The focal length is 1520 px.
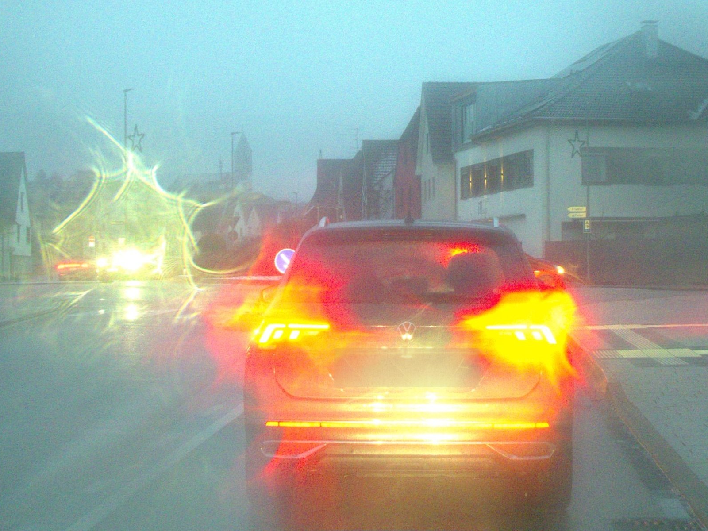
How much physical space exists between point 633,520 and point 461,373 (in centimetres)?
152

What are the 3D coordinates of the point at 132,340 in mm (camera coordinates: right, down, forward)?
(-3197, 1066, 21914)

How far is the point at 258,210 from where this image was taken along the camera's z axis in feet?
84.8

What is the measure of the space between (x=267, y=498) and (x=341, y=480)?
15.5 inches

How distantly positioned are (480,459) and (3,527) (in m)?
2.61

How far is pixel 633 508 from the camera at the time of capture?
8.31m

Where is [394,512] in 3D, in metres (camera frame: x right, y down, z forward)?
(0.21, 1.23, 7.60)

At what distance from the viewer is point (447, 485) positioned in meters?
7.67

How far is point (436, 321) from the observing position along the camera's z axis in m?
7.72

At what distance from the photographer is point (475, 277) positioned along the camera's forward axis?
7749 mm

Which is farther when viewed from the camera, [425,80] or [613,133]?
[613,133]

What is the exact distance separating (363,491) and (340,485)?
0.41 ft

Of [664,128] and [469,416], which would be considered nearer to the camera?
[469,416]

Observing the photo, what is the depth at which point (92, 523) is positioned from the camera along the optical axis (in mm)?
8201

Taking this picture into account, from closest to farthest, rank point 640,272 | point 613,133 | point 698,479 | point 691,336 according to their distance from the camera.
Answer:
1. point 698,479
2. point 691,336
3. point 640,272
4. point 613,133

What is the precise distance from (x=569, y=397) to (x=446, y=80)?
1704 millimetres

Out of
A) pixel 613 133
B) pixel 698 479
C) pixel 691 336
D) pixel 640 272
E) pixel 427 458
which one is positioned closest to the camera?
pixel 427 458

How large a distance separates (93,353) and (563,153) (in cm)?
5197

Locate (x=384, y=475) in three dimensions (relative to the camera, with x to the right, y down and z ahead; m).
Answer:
(0.15, 1.04, 7.59)

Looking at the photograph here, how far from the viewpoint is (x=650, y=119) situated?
68811mm

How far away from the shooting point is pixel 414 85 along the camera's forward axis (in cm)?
767

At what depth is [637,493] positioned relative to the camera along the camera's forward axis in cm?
932
